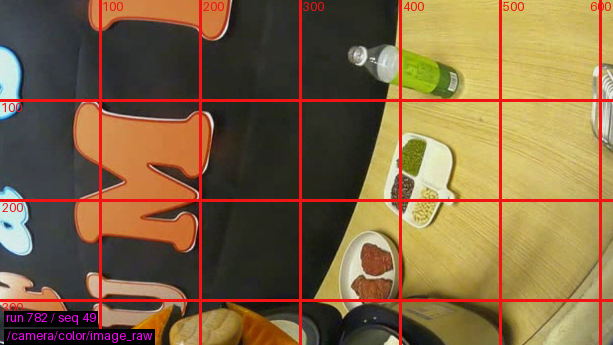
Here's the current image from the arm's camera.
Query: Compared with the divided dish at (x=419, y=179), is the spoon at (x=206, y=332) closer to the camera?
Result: yep
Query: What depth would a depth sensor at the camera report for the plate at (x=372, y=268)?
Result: approximately 681 millimeters
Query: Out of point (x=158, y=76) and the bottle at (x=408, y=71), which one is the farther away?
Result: point (x=158, y=76)
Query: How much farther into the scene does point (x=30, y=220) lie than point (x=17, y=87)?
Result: approximately 120 millimeters
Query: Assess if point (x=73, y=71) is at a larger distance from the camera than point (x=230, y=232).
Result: nope
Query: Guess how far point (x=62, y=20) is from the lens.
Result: approximately 443 millimeters
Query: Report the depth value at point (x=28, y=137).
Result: approximately 506 millimeters
